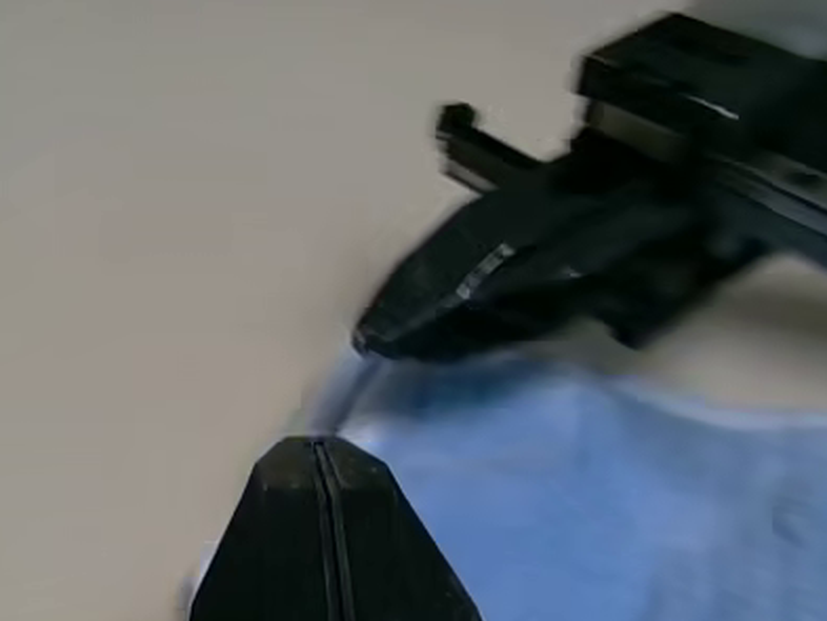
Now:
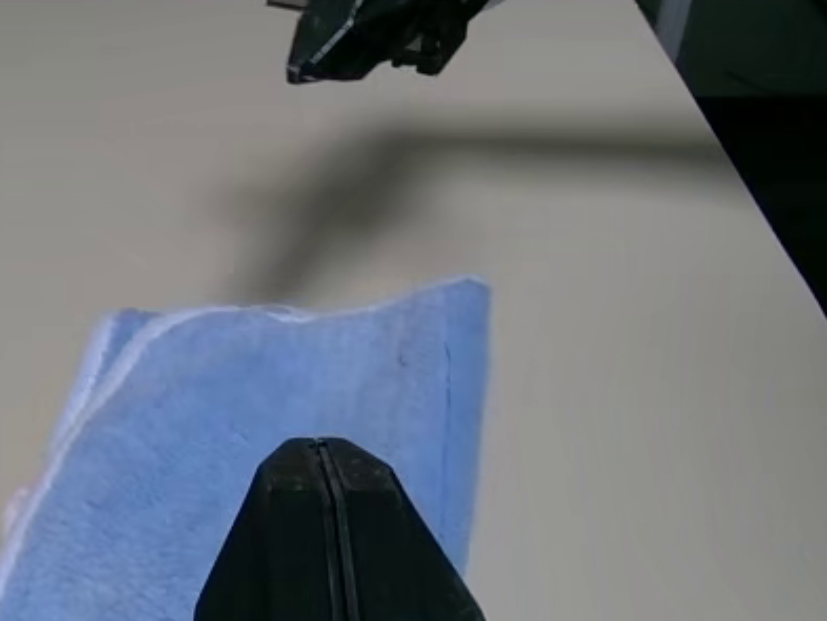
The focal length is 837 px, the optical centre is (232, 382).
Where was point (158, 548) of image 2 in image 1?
out of view
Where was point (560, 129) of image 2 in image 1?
out of view
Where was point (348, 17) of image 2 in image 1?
moved
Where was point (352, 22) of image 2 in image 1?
moved
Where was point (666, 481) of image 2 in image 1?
out of view
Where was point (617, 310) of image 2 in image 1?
out of view
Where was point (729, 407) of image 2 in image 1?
out of view
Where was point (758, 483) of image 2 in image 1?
out of view
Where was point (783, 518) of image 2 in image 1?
out of view
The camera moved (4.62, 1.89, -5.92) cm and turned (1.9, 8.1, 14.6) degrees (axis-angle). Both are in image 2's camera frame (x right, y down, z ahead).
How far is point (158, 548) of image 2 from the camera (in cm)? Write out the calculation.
Match in image 1: out of view, so can't triangulate
Depth ≈ 25.0 cm
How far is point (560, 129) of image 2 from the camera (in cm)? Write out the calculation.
Match in image 1: out of view, so can't triangulate
Depth ≈ 44.7 cm
